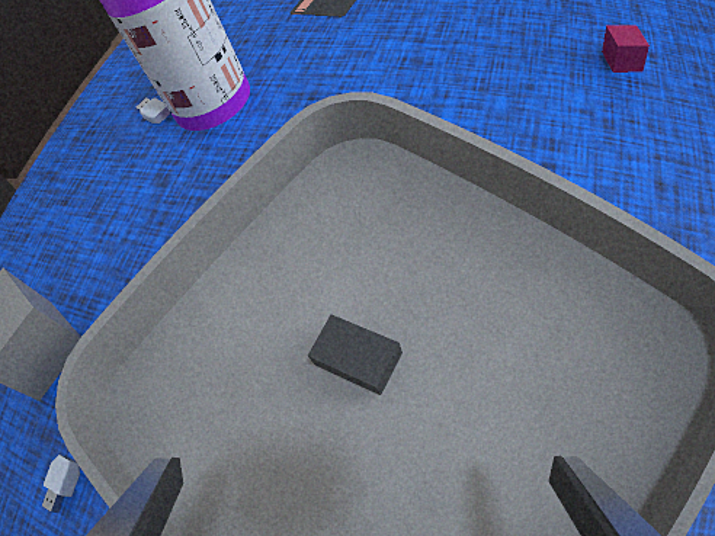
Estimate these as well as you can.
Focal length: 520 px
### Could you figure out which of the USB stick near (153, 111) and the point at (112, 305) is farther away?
USB stick near (153, 111)

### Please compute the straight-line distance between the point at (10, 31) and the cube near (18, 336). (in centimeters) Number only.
171.0

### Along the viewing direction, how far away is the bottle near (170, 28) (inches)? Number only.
11.3

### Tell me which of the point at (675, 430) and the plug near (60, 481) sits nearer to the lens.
point at (675, 430)

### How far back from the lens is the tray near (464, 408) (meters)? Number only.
0.232

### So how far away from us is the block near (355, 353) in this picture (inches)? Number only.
9.4

